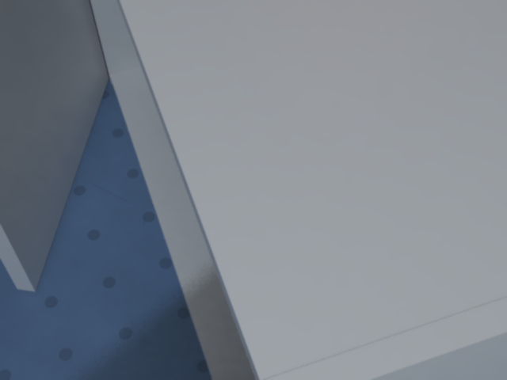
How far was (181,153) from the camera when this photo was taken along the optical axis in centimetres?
36.3

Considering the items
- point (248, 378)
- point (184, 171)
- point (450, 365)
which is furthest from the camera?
point (248, 378)

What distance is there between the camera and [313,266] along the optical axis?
33.2 centimetres

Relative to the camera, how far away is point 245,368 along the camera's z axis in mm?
609

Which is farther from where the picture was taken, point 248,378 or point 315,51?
point 248,378

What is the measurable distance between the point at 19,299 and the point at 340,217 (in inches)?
15.07

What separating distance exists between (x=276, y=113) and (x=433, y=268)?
0.309ft

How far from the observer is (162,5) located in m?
0.410

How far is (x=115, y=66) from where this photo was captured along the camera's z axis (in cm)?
75.4

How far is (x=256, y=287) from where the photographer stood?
328 millimetres

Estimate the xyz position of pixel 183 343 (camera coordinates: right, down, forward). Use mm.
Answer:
(-50, 110, 635)

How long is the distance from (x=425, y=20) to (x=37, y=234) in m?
0.358

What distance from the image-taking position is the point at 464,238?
0.337 m

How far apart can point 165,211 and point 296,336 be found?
1.235 feet

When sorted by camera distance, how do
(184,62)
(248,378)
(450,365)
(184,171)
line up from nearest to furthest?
(450,365) → (184,171) → (184,62) → (248,378)

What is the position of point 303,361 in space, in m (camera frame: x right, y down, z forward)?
(0.018, 0.060, 0.311)

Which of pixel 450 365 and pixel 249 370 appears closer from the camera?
pixel 450 365

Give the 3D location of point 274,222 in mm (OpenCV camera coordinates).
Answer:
(8, 12, 343)

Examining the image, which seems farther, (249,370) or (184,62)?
(249,370)

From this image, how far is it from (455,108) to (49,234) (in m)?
0.390

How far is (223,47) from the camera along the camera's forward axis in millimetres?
394

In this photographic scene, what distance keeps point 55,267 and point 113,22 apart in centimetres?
20.1

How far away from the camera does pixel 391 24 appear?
15.72 inches
